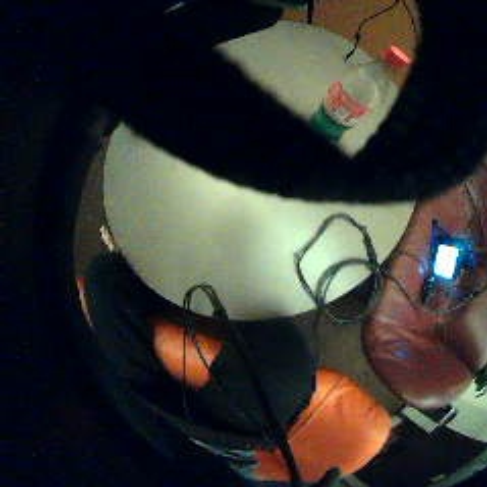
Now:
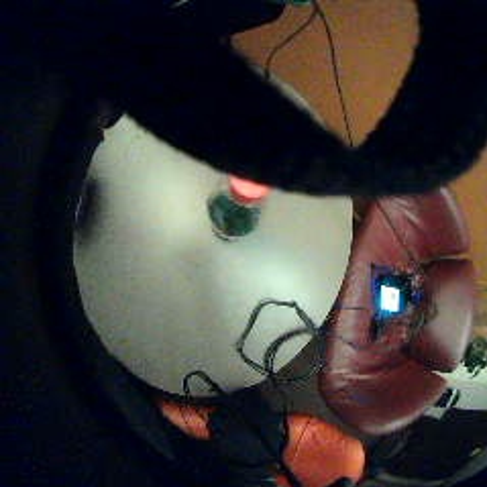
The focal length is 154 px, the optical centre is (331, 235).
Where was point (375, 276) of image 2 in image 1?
[435, 233]
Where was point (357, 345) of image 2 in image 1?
[410, 299]
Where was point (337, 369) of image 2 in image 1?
[387, 318]
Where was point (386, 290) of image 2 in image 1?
[444, 250]
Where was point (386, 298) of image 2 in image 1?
[441, 259]
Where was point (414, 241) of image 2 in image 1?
[470, 217]
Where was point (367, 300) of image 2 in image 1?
[425, 255]
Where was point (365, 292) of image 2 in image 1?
[425, 246]
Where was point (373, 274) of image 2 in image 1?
[434, 231]
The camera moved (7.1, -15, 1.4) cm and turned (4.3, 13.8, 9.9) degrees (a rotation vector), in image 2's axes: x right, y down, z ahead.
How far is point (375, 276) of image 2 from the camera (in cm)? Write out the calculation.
In image 1: (435, 233)
Lens distortion: too large to triangulate
Depth ≈ 48.5 cm
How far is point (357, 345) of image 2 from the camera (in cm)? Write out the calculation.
In image 1: (410, 299)
Lens distortion: too large to triangulate
Depth ≈ 38.8 cm
